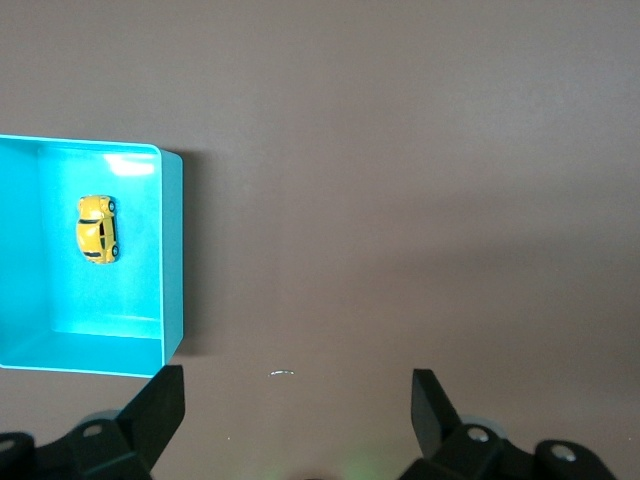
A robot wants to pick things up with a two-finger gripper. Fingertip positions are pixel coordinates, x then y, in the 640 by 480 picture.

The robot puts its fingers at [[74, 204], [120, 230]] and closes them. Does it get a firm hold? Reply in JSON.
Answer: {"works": true}

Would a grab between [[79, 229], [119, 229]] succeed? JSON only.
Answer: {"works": true}

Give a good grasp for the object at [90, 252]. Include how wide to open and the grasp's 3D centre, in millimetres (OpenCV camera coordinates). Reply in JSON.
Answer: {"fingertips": [[71, 223], [126, 225]], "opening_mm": 86, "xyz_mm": [-345, -31, 591]}

